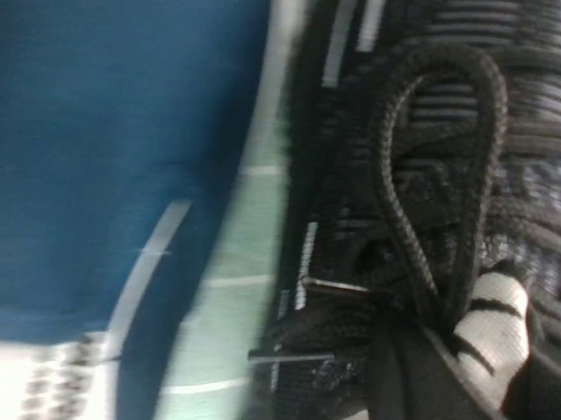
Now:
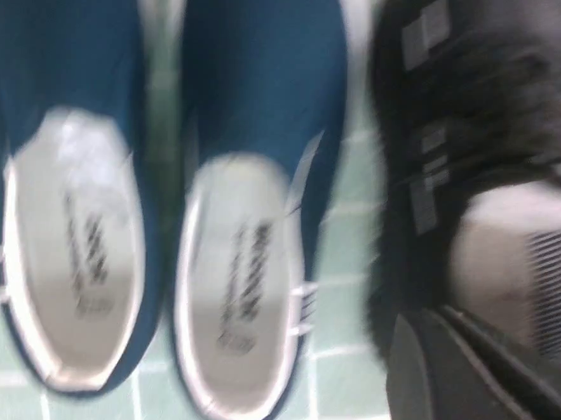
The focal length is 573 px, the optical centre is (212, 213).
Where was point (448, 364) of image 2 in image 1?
on the gripper
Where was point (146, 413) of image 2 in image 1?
out of view
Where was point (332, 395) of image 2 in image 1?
out of view
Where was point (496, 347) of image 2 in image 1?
on the gripper
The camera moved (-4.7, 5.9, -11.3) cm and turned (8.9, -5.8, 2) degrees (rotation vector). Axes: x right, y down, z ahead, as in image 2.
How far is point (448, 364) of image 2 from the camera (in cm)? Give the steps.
In image 1: it moves with the camera, so can't triangulate
Estimated depth ~ 9.6 cm
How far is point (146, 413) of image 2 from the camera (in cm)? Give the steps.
In image 1: out of view, so can't triangulate
Estimated depth ~ 30.8 cm
